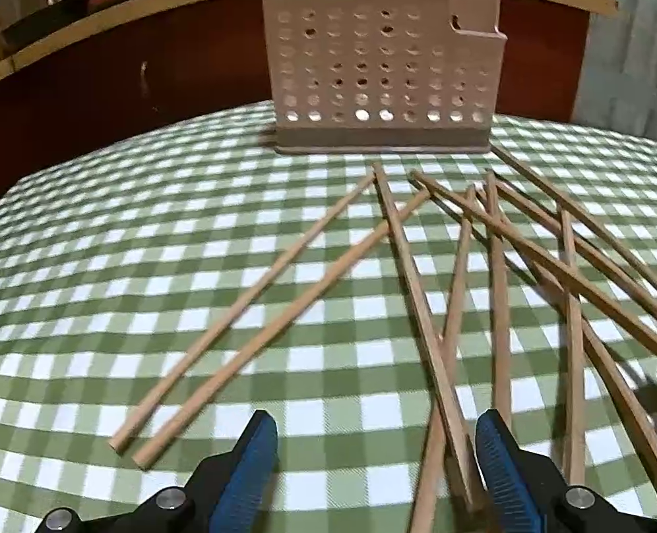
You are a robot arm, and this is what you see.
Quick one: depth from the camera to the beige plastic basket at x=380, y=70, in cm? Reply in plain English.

Looking through the camera, the beige plastic basket at x=380, y=70 is about 28.1cm away.

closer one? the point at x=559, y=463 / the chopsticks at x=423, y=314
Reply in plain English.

Out of the point at x=559, y=463 and the chopsticks at x=423, y=314, closest to the camera is the point at x=559, y=463.

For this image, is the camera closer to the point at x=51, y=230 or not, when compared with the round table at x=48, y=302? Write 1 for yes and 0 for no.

0

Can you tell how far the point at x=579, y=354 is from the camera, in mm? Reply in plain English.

From the viewpoint of this photo, the point at x=579, y=354 is 143mm away.

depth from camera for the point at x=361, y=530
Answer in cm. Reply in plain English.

The camera is separated from the point at x=361, y=530 by 11.1cm.

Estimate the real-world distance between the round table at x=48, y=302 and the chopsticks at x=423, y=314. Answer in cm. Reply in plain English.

The round table at x=48, y=302 and the chopsticks at x=423, y=314 are 23.0cm apart.

